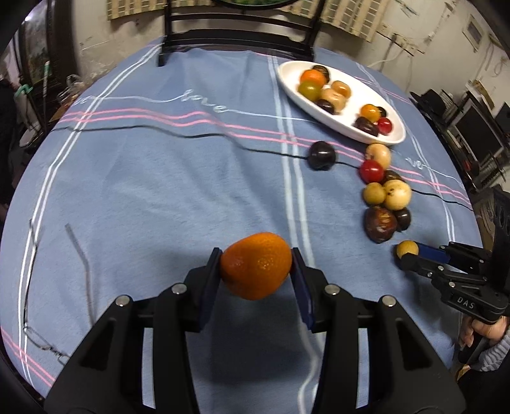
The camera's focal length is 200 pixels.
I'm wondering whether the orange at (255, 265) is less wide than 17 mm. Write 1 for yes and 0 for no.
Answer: 0
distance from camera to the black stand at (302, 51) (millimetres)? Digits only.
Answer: 371
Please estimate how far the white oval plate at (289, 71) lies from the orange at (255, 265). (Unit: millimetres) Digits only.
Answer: 347
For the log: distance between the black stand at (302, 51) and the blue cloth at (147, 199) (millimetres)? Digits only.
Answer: 481
